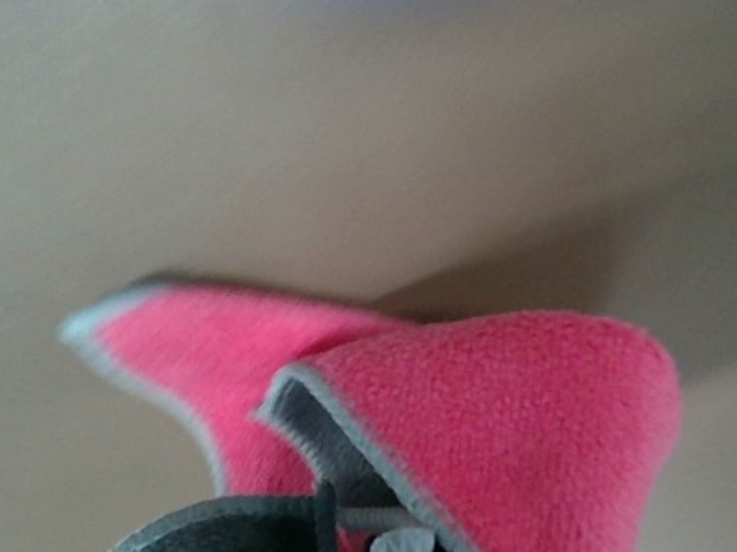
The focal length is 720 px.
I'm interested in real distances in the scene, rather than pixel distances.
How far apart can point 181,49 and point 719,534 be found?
22.9cm

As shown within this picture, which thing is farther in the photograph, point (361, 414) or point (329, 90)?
point (329, 90)

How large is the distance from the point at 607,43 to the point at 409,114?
0.05 metres

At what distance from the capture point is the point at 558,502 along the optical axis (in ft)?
0.46

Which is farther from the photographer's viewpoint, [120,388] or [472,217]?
[120,388]

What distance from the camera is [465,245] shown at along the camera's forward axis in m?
0.20

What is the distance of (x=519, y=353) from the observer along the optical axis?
6.44 inches

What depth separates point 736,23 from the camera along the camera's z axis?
6.50 inches

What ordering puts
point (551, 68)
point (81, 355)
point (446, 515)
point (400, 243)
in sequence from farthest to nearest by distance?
point (81, 355), point (400, 243), point (551, 68), point (446, 515)

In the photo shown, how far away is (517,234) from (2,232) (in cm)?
13.6

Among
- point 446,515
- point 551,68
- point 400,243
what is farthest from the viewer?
point 400,243

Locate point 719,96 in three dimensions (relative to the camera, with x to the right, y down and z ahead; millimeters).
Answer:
(87, -45, 173)

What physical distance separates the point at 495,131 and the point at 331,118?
0.04 meters

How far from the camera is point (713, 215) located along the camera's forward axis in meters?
0.19

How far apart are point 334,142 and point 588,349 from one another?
81mm

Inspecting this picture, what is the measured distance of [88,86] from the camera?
0.18 meters

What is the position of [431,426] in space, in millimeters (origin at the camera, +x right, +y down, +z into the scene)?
(13, 31, 149)

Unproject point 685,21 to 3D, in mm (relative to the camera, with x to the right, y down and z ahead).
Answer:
(75, -60, 166)

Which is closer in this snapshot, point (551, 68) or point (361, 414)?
point (361, 414)

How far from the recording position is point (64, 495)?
0.799 feet

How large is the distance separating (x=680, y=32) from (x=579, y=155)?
37 millimetres

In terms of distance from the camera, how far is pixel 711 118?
175 mm

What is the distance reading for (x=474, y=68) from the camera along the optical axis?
0.572ft
